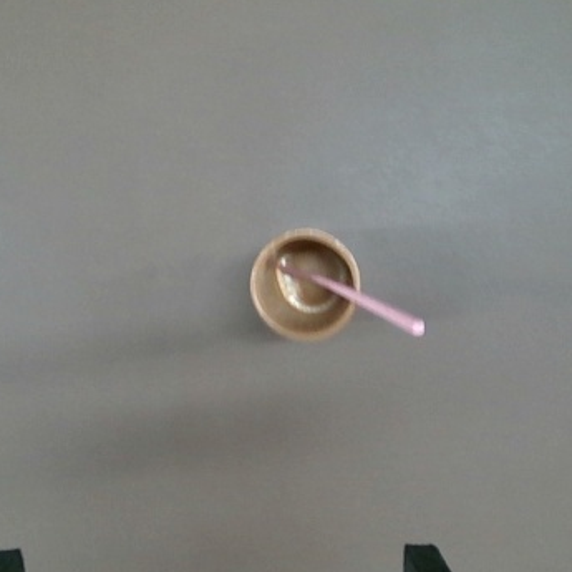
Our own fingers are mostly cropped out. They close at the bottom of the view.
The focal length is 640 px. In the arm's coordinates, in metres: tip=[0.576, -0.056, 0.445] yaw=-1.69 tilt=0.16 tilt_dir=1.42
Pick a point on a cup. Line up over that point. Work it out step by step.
Cup: at (304, 312)
Where the gripper would land: (316, 335)
Error right in the image ≈ -0.009 m
Error up in the image ≈ 0.024 m
Image right, in the arm's axes = (cos(yaw), sin(yaw)) = (cos(-1.69), sin(-1.69)) = (-0.119, -0.993)
Image up, in the arm's axes = (-sin(yaw), cos(yaw)) = (0.993, -0.119)
Move = error right × image right + error up × image up = -0.009 × (-0.119, -0.993) + 0.024 × (0.993, -0.119) = (0.025, 0.006) m
Target = tip + move = (0.576, -0.056) + (0.025, 0.006) = (0.601, -0.050) m
Length of the move = √(0.025² + 0.006²) = 0.026 m
Lined up before the move (within 0.02 m)? 0.026 ≥ 0.02, so no
